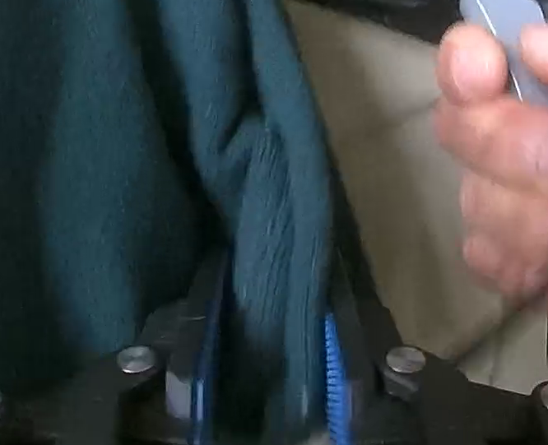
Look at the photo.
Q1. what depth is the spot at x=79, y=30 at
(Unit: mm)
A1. Approximately 118 mm

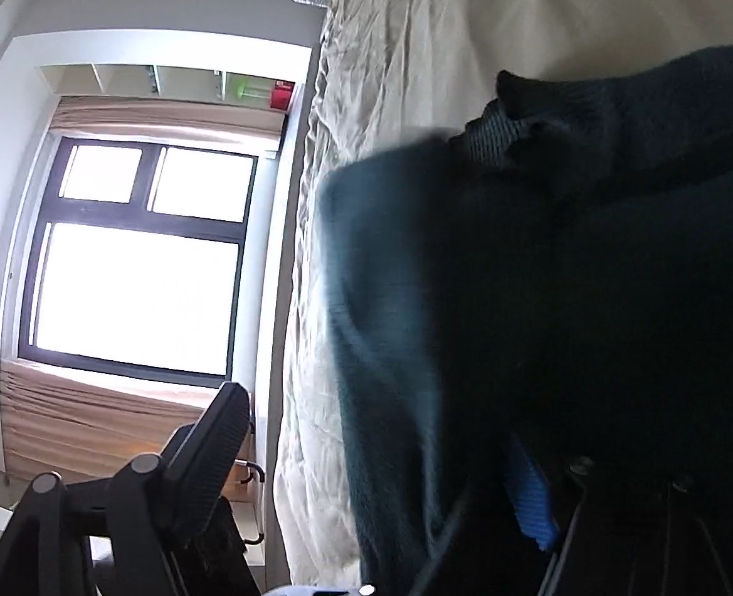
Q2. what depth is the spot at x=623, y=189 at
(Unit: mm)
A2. Approximately 99 mm

